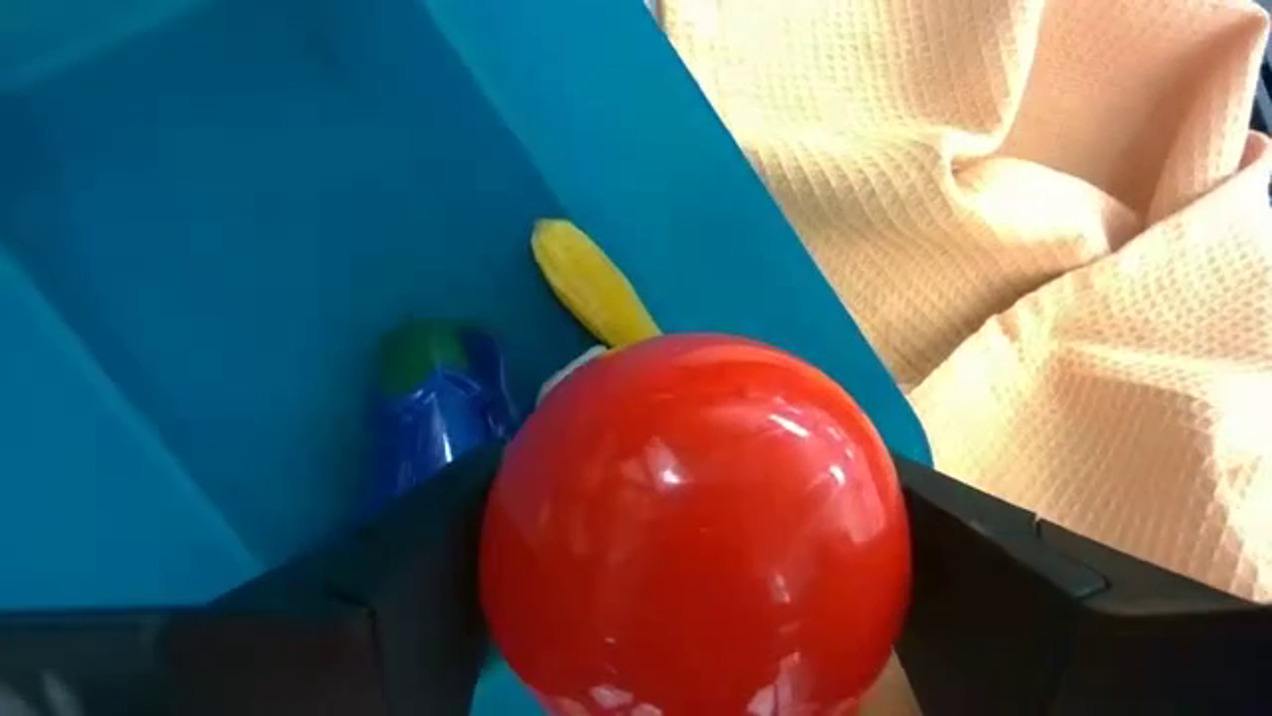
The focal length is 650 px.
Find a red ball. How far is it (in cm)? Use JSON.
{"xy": [698, 522], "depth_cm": 6.7}
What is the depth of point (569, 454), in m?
0.071
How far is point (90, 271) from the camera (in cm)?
13.6
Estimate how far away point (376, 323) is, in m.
0.151
